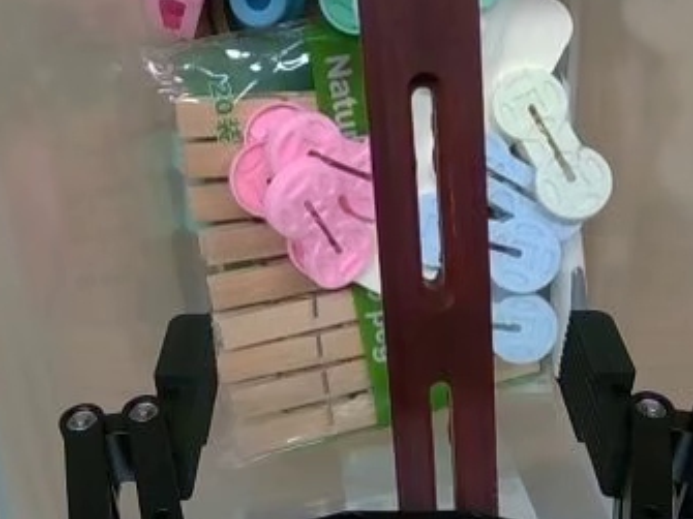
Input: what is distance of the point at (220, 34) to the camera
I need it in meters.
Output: 0.270 meters
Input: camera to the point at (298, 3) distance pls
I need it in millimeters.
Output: 262 millimeters
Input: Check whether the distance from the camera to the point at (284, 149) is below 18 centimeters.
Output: no
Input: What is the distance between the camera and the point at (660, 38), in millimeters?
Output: 302 millimeters
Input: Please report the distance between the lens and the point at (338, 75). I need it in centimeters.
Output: 25.9 centimeters
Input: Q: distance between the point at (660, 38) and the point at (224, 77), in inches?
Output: 6.4 inches
